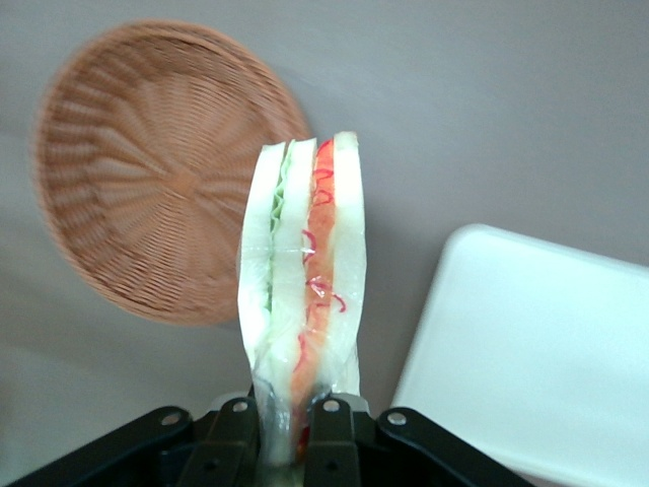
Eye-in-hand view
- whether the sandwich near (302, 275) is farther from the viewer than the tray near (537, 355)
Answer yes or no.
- no
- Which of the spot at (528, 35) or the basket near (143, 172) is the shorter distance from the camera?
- the spot at (528, 35)
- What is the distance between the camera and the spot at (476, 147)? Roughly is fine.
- 396 mm
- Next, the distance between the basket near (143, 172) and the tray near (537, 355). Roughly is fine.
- 479 mm
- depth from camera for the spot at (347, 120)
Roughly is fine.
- 403 mm
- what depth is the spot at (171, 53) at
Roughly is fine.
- 369 mm
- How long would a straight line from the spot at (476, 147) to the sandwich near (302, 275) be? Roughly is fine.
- 313 mm
